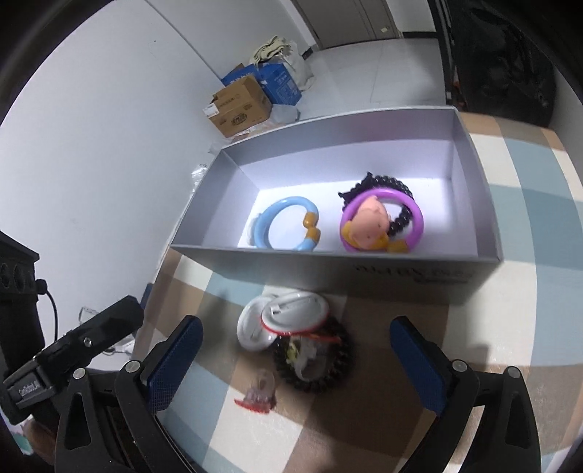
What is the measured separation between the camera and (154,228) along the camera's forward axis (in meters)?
0.855

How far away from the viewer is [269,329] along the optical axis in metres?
0.120

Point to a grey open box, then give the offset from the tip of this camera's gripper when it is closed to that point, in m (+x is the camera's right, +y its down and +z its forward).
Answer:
[418, 280], offset (0.049, -0.025, -0.045)

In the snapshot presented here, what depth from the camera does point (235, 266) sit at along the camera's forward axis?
0.136m

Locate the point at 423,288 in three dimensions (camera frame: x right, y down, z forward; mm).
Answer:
(58, 16, 91)

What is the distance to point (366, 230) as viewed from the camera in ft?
0.393

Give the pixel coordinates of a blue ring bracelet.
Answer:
(284,226)

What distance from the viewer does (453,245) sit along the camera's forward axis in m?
0.113

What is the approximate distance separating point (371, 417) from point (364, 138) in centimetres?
17.2

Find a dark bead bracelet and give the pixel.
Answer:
(313,364)

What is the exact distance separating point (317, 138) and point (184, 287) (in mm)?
185

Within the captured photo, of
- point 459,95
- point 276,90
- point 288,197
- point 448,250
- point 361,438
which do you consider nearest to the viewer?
point 361,438

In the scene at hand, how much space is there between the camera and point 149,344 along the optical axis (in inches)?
7.77

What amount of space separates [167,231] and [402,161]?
1031 mm

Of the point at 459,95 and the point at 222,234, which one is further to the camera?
the point at 459,95

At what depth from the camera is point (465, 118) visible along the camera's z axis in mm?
145

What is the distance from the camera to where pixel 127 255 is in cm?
75.6

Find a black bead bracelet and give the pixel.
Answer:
(393, 185)

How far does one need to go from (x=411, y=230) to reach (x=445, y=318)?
55 mm

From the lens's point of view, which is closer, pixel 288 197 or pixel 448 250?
pixel 448 250

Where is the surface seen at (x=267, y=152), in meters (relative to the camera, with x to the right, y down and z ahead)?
(-0.024, -0.080, 0.166)
